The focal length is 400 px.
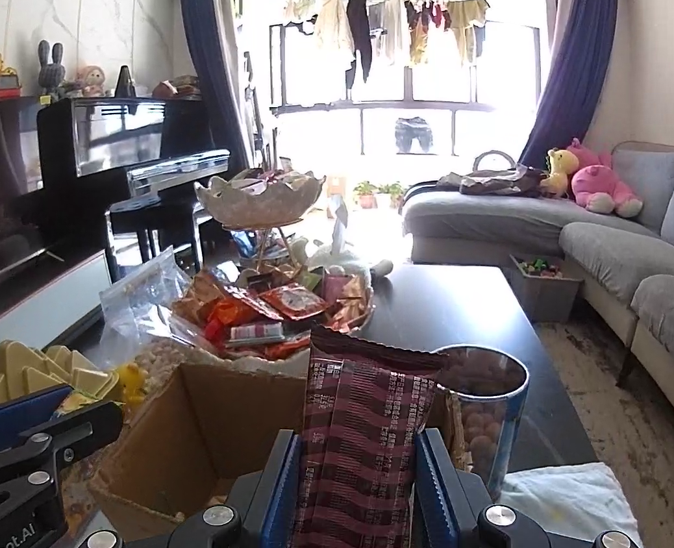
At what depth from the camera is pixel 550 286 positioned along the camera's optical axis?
1.457 metres

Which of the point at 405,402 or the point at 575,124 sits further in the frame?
the point at 575,124

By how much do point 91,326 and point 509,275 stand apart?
186.7 centimetres

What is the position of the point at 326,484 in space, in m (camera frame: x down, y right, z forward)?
(0.061, -0.003, 0.105)

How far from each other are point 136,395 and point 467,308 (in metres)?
0.614

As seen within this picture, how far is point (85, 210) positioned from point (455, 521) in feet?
6.115

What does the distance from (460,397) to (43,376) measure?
1.272ft

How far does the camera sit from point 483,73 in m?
3.168

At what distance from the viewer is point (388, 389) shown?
121 mm

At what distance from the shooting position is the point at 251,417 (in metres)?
0.322

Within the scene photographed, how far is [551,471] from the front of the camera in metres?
0.353

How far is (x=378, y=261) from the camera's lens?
0.954m

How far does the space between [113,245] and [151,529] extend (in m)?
1.671

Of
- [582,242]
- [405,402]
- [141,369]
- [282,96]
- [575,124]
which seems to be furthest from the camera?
[282,96]

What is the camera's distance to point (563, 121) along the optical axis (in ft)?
7.297

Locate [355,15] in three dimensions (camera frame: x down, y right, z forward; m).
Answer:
(-2.094, 0.115, 2.730)

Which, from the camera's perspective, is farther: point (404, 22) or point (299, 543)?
point (404, 22)

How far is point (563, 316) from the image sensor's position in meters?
1.489

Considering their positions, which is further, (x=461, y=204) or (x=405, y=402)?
(x=461, y=204)

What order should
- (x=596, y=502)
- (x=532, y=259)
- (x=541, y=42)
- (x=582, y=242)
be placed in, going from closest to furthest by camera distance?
(x=596, y=502) → (x=582, y=242) → (x=532, y=259) → (x=541, y=42)

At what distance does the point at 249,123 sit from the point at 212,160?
22.67 inches

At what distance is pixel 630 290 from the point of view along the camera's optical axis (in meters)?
1.007

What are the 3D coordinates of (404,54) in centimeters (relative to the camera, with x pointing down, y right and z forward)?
(-181.0, 51.8, 289.5)
